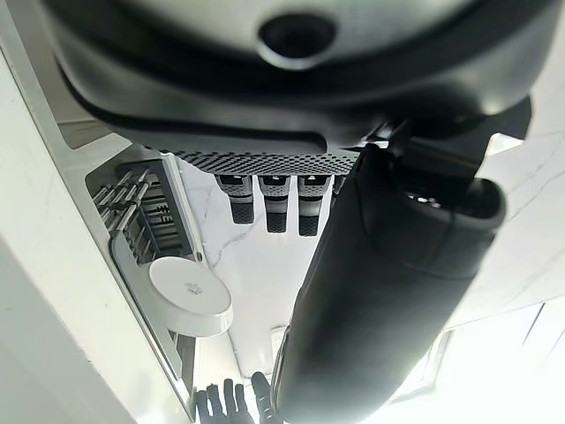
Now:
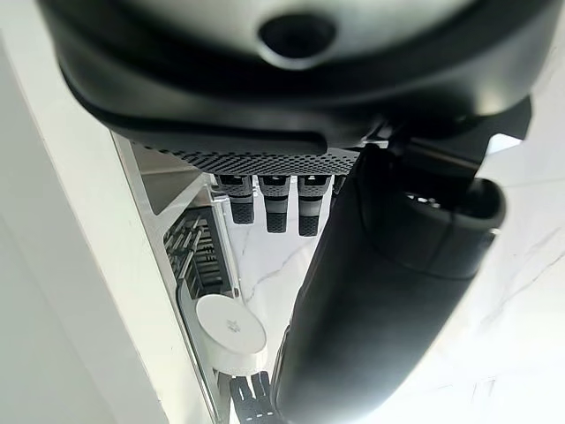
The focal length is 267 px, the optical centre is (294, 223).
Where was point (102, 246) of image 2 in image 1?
out of view
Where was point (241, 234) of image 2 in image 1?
[201, 196]
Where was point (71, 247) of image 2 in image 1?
out of view
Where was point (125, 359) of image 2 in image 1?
[39, 318]
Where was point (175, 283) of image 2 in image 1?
[108, 236]
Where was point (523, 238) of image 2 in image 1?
hidden
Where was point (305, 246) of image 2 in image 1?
hidden
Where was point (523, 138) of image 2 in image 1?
on the gripper
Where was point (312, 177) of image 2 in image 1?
on the gripper
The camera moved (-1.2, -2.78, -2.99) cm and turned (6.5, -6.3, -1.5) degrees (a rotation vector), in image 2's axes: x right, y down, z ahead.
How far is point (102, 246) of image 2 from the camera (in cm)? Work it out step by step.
Match in image 1: out of view, so can't triangulate
Depth ≈ 17.3 cm
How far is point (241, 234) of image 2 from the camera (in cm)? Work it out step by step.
Match in image 1: (201, 196)
Lens distortion: small
With the camera's turn undone = (201, 196) rotated by (-6.5, 6.3, 1.5) degrees = (234, 225)
Disparity in y = 225 - 234 = -9 px, too small to triangulate
Depth ≈ 76.2 cm
